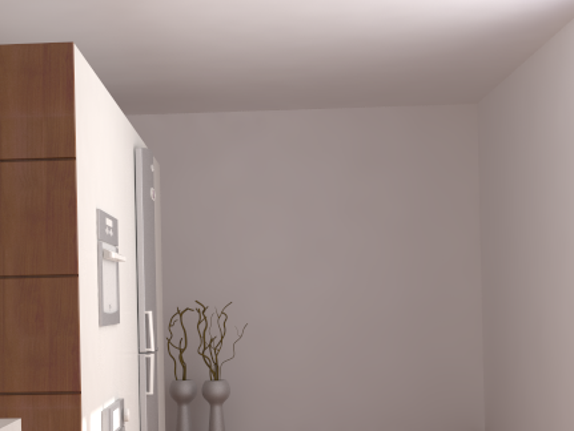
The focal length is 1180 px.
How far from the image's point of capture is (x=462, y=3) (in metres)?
5.82

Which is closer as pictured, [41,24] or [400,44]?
[41,24]

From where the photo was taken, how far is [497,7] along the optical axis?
5930 millimetres

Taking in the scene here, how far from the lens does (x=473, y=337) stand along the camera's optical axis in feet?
28.6

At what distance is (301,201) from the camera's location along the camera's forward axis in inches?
344

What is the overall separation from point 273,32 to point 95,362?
252 cm

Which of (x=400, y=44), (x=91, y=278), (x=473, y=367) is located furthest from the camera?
(x=473, y=367)

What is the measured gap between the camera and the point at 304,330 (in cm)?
868

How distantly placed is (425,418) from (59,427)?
5.11m

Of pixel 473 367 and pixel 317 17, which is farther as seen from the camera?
pixel 473 367

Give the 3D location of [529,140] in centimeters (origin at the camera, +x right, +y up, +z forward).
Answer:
(142, 44, 722)

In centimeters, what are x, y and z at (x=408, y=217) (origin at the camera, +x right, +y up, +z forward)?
(88, -2, 876)

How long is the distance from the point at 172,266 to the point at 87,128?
4.43 metres

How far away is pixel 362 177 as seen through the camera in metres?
8.78

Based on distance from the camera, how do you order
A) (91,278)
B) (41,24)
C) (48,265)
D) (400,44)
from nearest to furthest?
(48,265) → (91,278) → (41,24) → (400,44)

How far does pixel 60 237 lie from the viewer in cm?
398

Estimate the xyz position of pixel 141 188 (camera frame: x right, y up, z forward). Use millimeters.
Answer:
(-741, 140, 6008)

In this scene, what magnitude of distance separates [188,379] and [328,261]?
4.41 ft

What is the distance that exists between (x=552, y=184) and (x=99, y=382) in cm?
323

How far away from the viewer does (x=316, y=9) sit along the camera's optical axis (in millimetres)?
5817

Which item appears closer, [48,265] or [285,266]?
[48,265]

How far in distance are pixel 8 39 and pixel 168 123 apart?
8.84 feet

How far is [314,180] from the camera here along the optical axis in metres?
8.77
